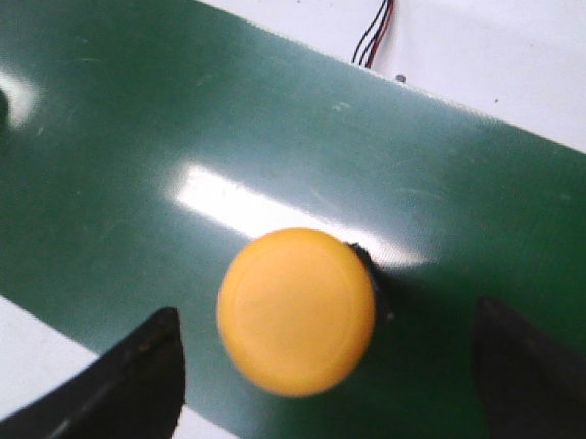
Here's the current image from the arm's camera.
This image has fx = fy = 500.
How far ahead, along the approach direction, is the yellow button at 296,298 from the gripper fingers?
=> around 1.0 centimetres
State the up/down offset of the yellow button at 296,298 from the gripper's pointing line in the gripper's frame.
=> up 0.5 centimetres
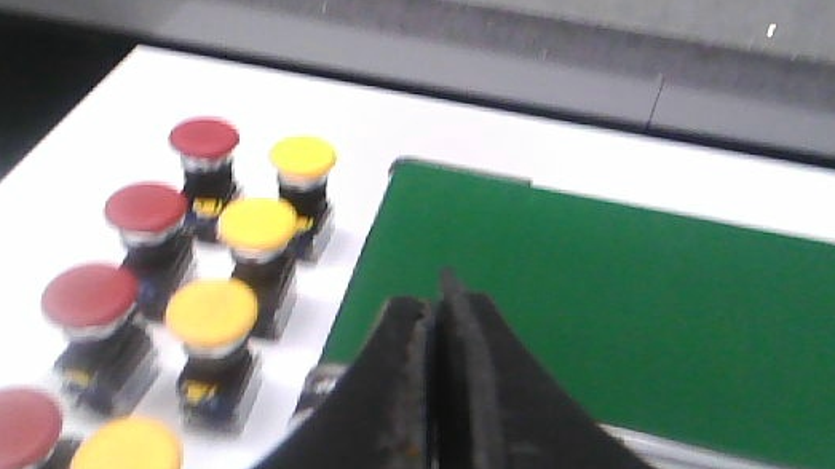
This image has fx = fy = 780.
How far ahead, along the approach direction, is the yellow button at 128,465 from the gripper fingers?
=> around 13.6 centimetres
State the up/down offset of the yellow button at 128,465 from the gripper's pointing line in the gripper's frame.
=> down 12.9 centimetres
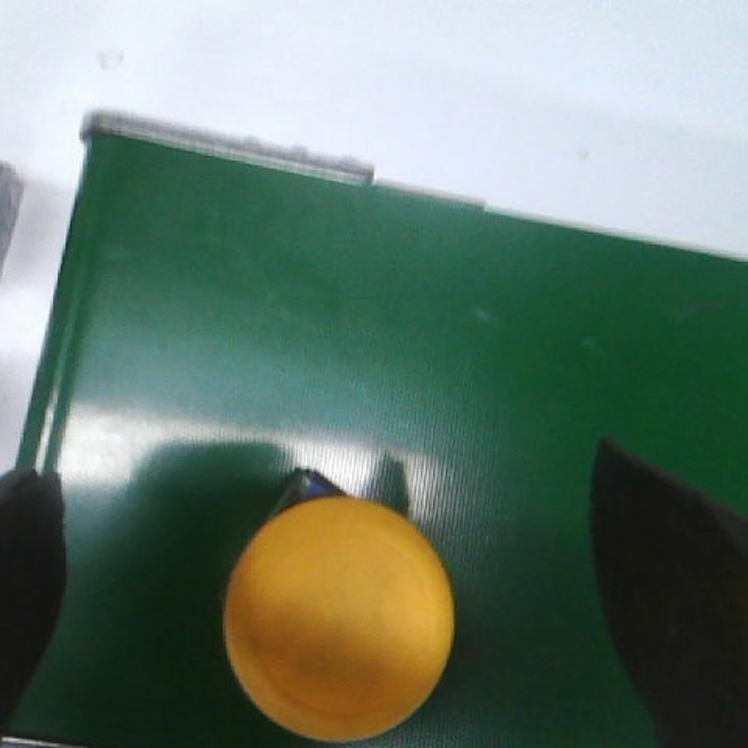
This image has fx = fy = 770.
State the up/down offset of the yellow button at 340,619 from the gripper's pointing line in the gripper's frame.
=> down 1.1 centimetres
